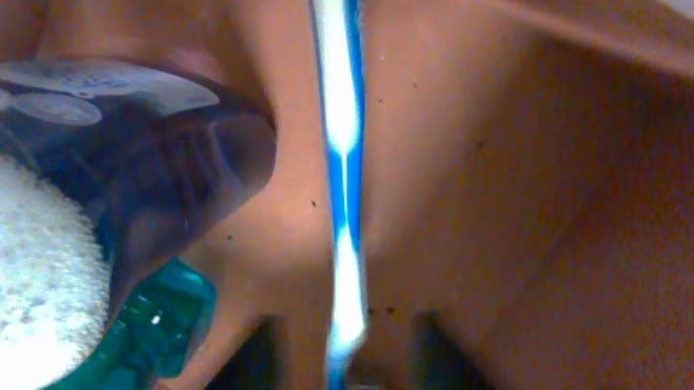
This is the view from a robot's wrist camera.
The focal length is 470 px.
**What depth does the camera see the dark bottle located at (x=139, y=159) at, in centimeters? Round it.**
9

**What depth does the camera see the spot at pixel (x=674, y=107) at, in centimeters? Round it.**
12

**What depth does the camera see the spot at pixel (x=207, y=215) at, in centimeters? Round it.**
12

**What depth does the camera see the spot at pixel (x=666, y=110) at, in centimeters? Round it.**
12

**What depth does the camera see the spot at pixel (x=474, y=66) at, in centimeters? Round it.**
14

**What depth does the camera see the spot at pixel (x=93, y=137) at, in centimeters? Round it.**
9

